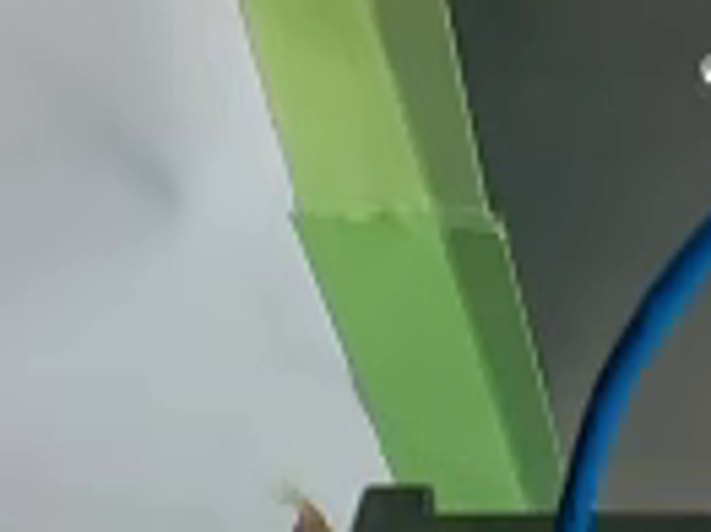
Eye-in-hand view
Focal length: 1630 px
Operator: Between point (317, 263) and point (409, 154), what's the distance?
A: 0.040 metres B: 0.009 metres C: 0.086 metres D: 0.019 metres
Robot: A: 0.040 metres
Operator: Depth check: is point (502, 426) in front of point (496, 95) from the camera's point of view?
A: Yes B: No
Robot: B: No
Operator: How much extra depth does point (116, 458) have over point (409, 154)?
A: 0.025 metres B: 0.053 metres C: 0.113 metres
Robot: C: 0.113 metres
